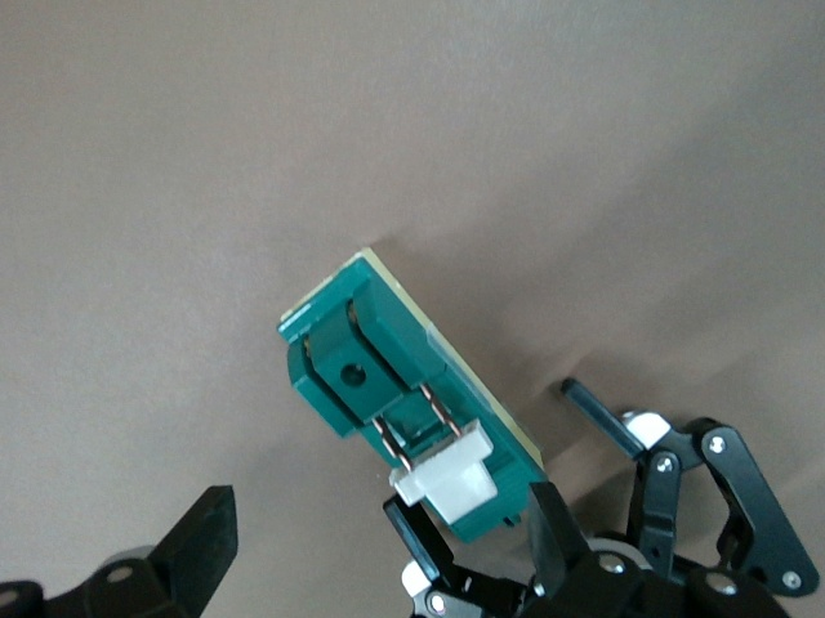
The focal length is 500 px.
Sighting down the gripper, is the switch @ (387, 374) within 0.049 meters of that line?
Yes.

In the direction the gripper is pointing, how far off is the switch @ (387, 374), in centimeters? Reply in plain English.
Along the gripper's pointing direction, the switch @ (387, 374) lies ahead of the fingertips by 0.9 centimeters.

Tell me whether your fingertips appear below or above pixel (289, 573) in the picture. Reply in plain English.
In the picture, the fingertips are above pixel (289, 573).

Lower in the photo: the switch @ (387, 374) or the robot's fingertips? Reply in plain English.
In the photo, the robot's fingertips appear lower than the switch @ (387, 374).

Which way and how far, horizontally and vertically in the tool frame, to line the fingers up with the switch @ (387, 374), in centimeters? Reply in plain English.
To center the switch @ (387, 374) on the tool axis, the gripper moves 0.1 centimeters to the right and 3.8 centimeters up.

